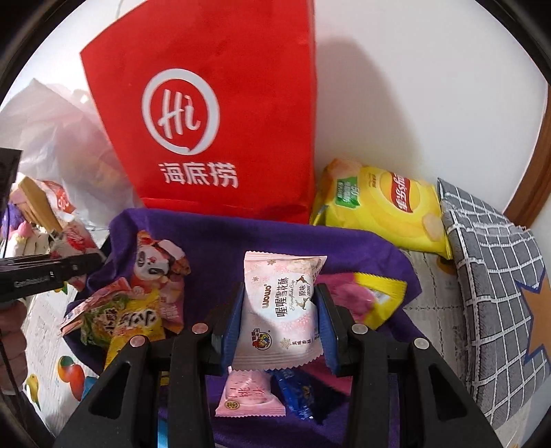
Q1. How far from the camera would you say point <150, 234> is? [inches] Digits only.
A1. 9.5

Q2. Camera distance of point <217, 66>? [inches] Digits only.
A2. 4.3

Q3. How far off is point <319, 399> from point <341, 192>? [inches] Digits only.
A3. 8.0

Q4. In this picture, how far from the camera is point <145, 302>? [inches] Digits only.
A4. 5.6

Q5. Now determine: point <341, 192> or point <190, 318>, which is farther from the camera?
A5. point <341, 192>

